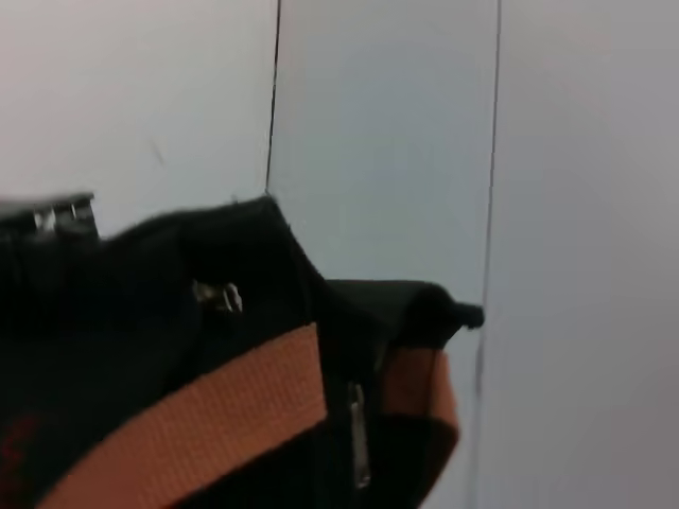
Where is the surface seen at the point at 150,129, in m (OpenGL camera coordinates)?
(-0.230, 0.148, -0.757)

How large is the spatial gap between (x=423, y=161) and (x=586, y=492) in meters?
0.333

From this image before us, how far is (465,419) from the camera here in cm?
57.5

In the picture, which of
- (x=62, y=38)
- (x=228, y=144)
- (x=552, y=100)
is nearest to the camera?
(x=552, y=100)

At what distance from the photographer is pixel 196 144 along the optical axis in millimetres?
794

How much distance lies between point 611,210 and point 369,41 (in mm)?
357

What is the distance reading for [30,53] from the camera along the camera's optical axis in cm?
67.9

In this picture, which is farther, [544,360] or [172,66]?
[172,66]

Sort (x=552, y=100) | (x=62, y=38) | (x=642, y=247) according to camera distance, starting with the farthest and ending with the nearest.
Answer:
1. (x=62, y=38)
2. (x=552, y=100)
3. (x=642, y=247)

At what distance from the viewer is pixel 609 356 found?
1.614 ft

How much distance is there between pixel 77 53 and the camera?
27.89 inches

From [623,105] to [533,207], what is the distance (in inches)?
4.15

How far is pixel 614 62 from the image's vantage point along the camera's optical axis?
0.519m

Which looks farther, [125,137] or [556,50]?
[125,137]

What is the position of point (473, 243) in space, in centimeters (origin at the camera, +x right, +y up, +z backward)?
(11.8, 1.2, -59.4)

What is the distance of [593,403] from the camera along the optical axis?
49.6 centimetres

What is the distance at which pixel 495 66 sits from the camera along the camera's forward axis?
0.602m

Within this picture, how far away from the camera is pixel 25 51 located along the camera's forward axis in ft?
2.217

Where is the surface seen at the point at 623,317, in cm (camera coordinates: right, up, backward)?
(20.9, -4.6, -48.9)

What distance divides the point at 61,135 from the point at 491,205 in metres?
0.459

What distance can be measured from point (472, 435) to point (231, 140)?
0.476 metres

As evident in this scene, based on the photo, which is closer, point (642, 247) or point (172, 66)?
point (642, 247)

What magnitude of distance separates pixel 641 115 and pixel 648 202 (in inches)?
2.72
